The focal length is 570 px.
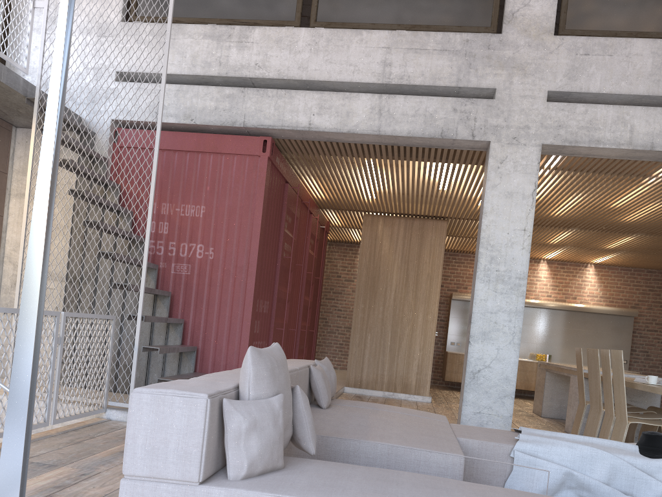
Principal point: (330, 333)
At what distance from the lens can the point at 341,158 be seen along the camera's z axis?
717cm

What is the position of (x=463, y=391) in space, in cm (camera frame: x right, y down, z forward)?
(142, 62, 608)

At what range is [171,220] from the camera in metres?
6.61

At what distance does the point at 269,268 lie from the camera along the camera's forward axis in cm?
715

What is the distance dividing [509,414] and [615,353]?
119cm

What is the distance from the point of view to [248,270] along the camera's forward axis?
6463mm

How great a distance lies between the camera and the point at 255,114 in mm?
6361

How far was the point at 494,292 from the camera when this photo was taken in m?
5.99

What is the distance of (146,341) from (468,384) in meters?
3.65

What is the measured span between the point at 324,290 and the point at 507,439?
409 inches

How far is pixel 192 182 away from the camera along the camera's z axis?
658 cm

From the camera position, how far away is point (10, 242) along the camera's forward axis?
6.76 meters

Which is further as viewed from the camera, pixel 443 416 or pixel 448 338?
pixel 448 338

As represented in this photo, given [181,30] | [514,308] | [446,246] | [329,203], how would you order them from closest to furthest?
[514,308] < [181,30] < [329,203] < [446,246]

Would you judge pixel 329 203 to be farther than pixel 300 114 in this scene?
Yes

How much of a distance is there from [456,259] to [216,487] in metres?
12.3

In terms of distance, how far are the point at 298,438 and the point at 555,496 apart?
6.70 feet

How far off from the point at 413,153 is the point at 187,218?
275 centimetres

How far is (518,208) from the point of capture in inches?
235

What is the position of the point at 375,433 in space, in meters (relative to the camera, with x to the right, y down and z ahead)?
(0.29, 0.64, 3.66)

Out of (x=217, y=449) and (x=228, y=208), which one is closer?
(x=217, y=449)

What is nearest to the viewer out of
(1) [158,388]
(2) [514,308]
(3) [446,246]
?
(1) [158,388]

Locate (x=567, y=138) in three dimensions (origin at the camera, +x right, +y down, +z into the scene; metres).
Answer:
(2.46, -2.04, 5.90)
